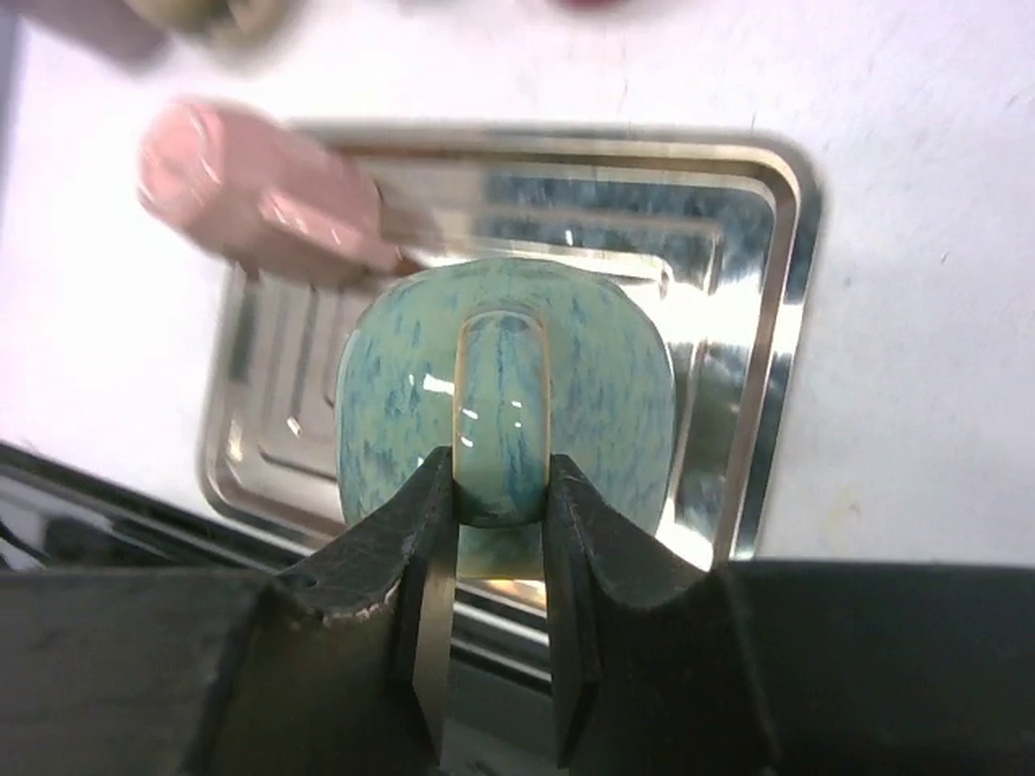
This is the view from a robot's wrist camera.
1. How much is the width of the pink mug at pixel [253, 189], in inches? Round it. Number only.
3
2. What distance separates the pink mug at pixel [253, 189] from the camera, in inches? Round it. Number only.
12
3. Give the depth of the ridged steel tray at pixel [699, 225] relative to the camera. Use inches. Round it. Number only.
12
